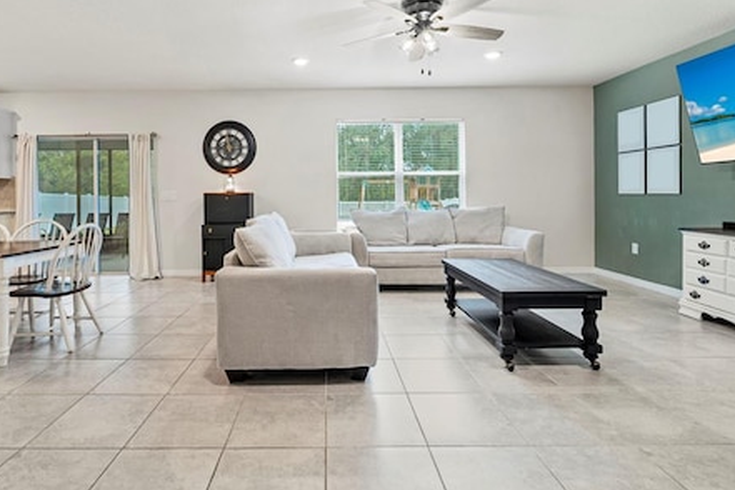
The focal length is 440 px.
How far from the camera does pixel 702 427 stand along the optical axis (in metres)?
2.25

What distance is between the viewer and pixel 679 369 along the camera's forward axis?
2.97 meters

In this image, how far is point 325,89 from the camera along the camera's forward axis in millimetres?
5887

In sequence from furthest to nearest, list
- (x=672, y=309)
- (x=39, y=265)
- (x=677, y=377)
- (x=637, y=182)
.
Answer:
(x=637, y=182) > (x=672, y=309) > (x=39, y=265) > (x=677, y=377)

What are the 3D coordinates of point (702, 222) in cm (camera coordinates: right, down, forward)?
(323, -25, 466)

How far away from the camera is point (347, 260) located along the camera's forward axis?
435cm

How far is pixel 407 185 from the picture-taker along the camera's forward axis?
6.27 metres

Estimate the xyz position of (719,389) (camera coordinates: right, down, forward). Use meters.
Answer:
(1.89, 0.77, 2.69)

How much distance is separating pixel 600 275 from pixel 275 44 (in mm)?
5005

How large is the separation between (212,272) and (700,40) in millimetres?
5842

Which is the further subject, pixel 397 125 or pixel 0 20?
pixel 397 125

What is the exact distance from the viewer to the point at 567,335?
3091 mm

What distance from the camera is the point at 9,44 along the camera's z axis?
3.69 m

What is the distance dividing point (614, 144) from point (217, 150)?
17.0 feet

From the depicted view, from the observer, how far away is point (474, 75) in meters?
5.49

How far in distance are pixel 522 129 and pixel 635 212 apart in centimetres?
173

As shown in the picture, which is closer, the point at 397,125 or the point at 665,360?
the point at 665,360

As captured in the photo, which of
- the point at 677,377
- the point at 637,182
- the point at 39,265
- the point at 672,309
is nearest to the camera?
the point at 677,377

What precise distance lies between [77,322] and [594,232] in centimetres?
625

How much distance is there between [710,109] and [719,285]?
5.02ft

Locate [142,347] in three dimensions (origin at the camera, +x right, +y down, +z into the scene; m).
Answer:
(-1.65, 0.74, 3.11)

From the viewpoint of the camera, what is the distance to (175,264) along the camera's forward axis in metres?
5.95
